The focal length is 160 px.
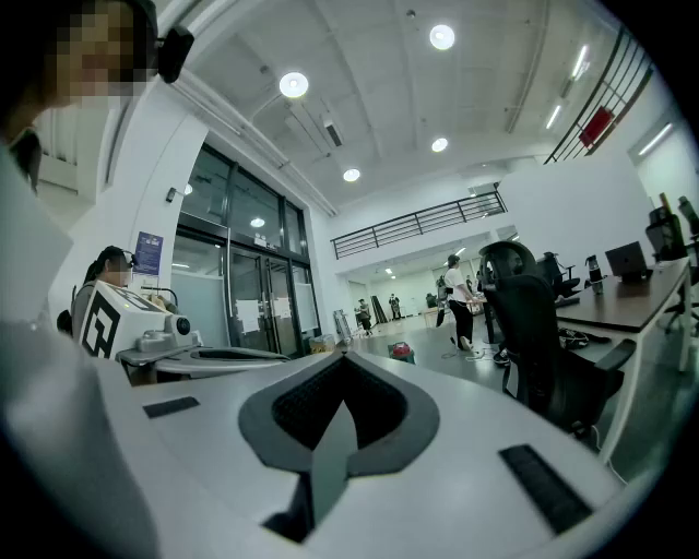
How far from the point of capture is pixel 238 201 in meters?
3.041

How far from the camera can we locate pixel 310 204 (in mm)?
5363

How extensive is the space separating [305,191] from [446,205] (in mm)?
4772

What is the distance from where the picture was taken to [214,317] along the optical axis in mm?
2069

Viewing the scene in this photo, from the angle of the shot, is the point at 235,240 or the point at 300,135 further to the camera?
the point at 300,135

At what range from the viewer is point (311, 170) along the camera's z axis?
16.316ft

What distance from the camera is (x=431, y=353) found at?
2.576 metres

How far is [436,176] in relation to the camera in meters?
5.222

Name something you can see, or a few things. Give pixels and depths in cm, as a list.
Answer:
- vacuum cleaner [402, 352]: 204.8 cm

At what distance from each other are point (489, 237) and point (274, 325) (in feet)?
21.960

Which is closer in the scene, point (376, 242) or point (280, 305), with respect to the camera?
point (280, 305)

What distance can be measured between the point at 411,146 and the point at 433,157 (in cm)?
101.5

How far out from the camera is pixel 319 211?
6001 millimetres

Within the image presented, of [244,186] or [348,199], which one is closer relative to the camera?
[244,186]

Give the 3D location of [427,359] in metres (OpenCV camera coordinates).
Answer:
(1.366, 1.432, 2.366)

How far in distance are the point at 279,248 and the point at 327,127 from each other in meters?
2.966

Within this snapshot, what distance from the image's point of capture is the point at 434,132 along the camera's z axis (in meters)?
4.012

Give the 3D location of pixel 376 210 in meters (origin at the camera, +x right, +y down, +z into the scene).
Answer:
(1.181, -2.330, 5.862)
